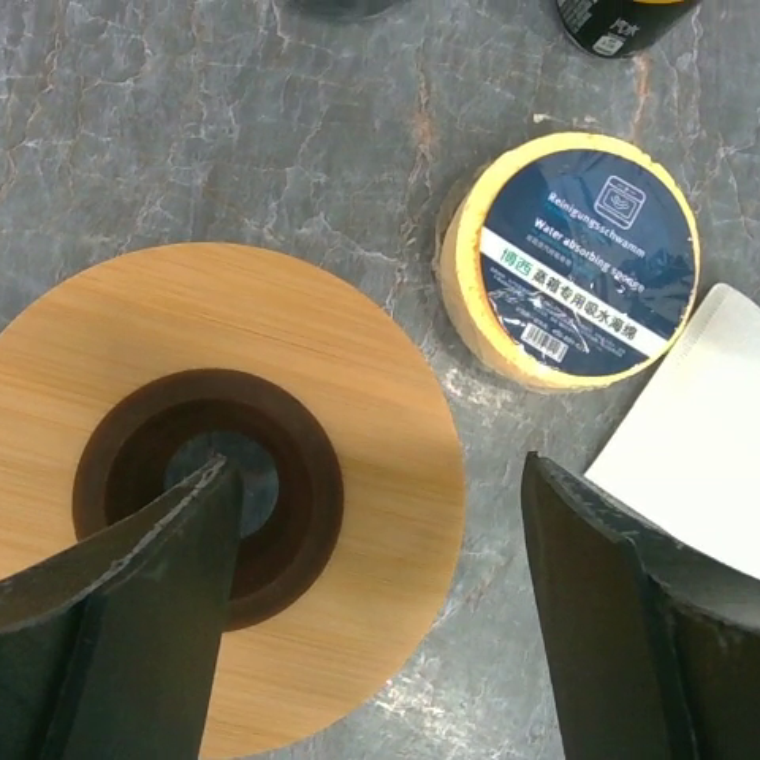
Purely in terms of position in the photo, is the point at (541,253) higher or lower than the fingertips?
Higher.

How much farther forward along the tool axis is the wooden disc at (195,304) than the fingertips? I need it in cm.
Approx. 3.3 cm.

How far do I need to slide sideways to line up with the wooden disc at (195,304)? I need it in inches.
1.7 in left.

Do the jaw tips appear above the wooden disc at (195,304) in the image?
No.

